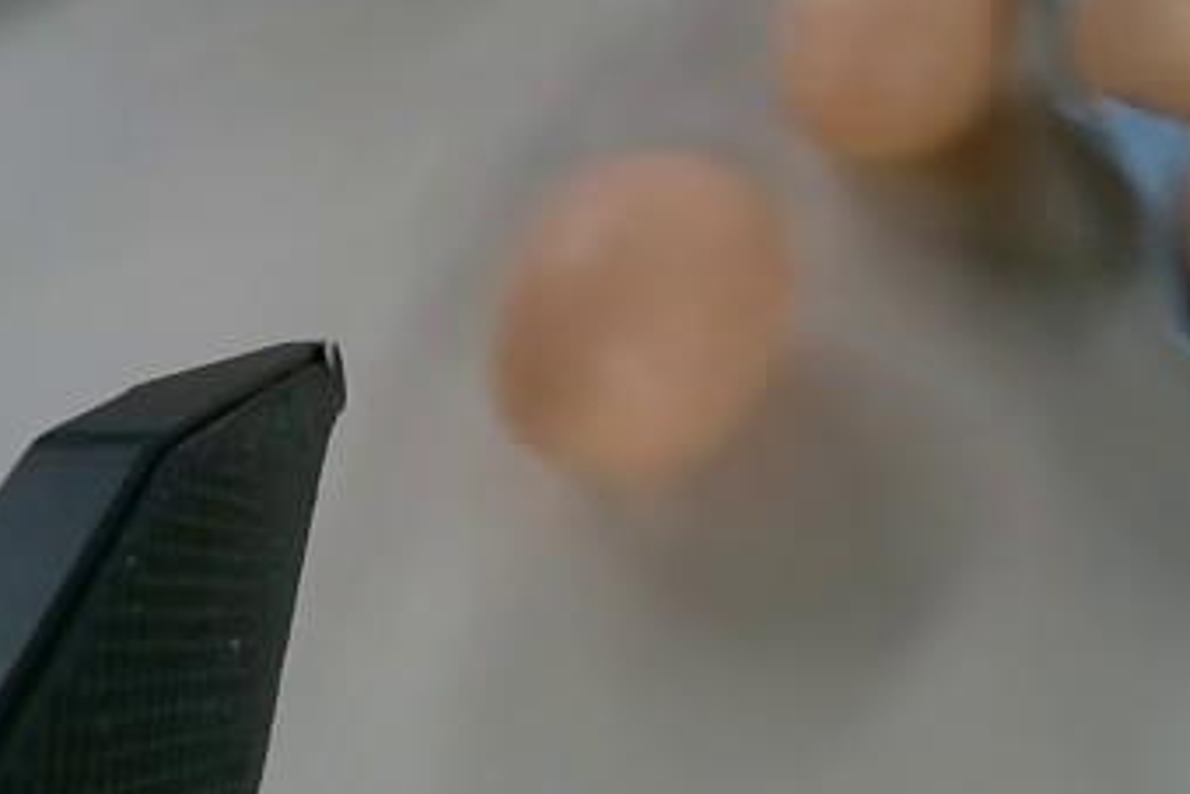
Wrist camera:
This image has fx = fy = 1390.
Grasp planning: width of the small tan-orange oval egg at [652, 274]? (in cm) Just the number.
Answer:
4
